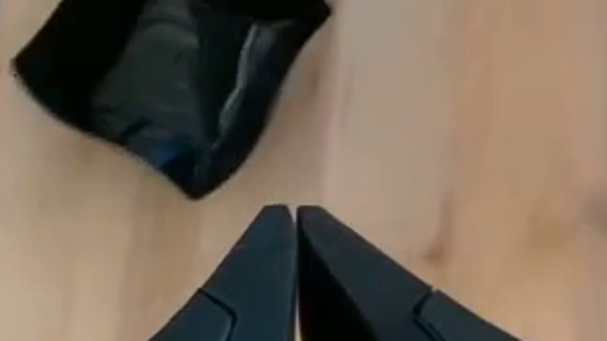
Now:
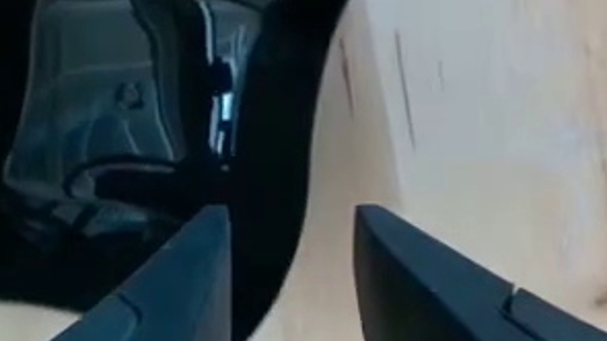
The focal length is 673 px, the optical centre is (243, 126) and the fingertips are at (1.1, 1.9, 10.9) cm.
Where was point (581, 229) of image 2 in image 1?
[428, 211]
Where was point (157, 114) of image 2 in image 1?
[194, 77]
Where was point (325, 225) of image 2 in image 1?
[273, 157]
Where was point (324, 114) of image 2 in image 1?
[287, 99]
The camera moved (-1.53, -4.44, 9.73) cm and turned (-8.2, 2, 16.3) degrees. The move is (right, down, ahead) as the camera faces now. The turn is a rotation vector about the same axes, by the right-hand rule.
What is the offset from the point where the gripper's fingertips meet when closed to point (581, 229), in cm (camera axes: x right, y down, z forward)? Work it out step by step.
Match in image 1: (428, 211)
Lens distortion: small
With the camera's turn undone = (428, 211) rotated by (8.2, -2, -16.3) degrees = (405, 64)
Parallax in x = 405 − 581 = -176 px
Pixels from centre = 405 − 243 = 162 px
Depth = (focal length × move right − pixels from centre × move ahead) / parallax = (673 × (-1.53) − 162 × 9.73) / (-176) = (-1029.69 − 1576.26) / (-176) = -2605.95 / (-176) = 14.8 cm
Right of the camera = (x − centre x) × depth / focal length = (581 − 243) × 14.8 / 673 = 7.4 cm
Down from the camera = (y − centre y) × depth / focal length = (229 − 126) × 14.8 / 673 = 2.3 cm
From the fingertips = (right, down, depth) − fingertips = (7.4, 2.3, 14.8) − (1.1, 1.9, 10.9) = (6.3, 0.4, 3.9) cm
Between the fingers? no
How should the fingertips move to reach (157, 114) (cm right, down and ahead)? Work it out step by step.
Match in image 1: (194, 77)
Lens distortion: small
With the camera's turn undone = (194, 77) rotated by (8.2, -2, -16.3) degrees = (144, -1)
Parallax in y = -1 − 114 = -115 px
Pixels from centre = -1 − 126 = -127 px
Depth = (focal length × move down − pixels from centre × move ahead) / parallax = (673 × (-4.44) − (-127) × 9.73) / (-115) = (-2988.12 − (-1235.71)) / (-115) = -1752.41 / (-115) = 15.2 cm
Right of the camera = (x − centre x) × depth / focal length = (157 − 243) × 15.2 / 673 = -1.9 cm
Down from the camera = (y − centre y) × depth / focal length = (114 − 126) × 15.2 / 673 = -0.3 cm
From the fingertips = (right, down, depth) − fingertips = (-1.9, -0.3, 15.2) − (1.1, 1.9, 10.9) = (-3.0, -2.2, 4.3) cm
Between the fingers? no
